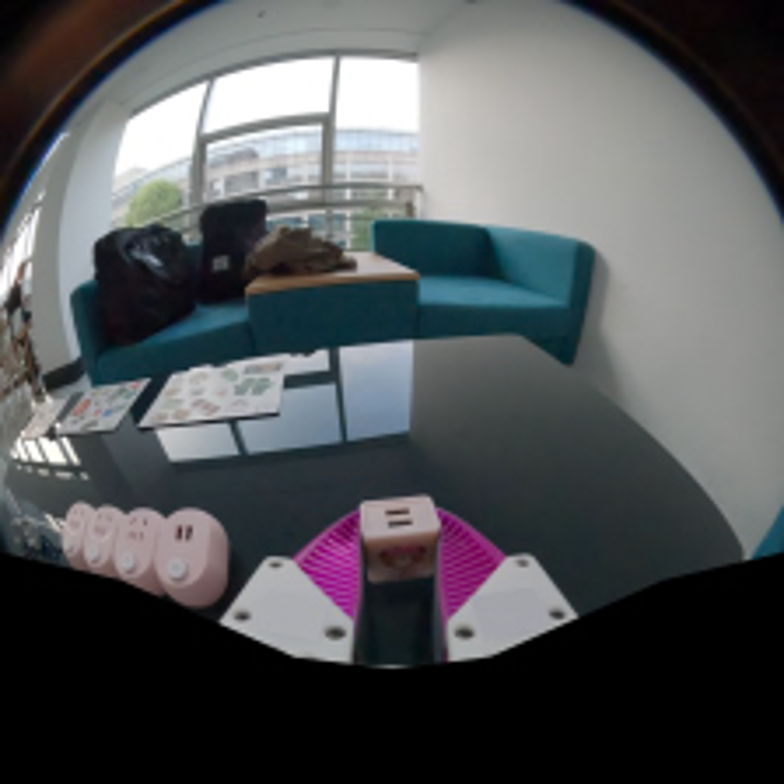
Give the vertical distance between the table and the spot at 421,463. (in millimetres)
0 mm
